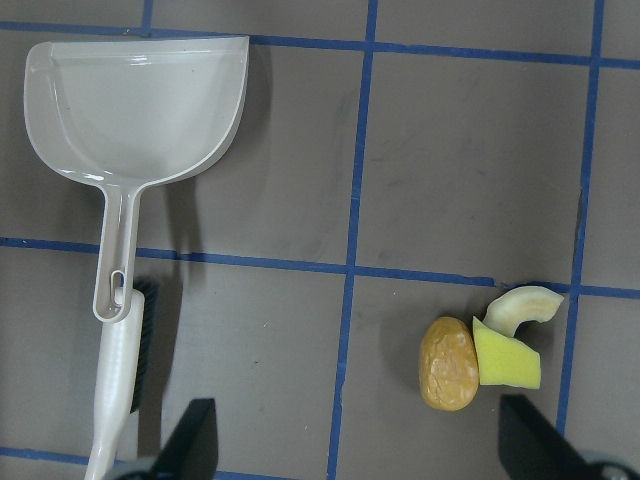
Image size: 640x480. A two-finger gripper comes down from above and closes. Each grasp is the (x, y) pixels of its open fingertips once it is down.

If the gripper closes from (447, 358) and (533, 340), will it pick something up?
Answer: No

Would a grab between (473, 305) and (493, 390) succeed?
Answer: Yes

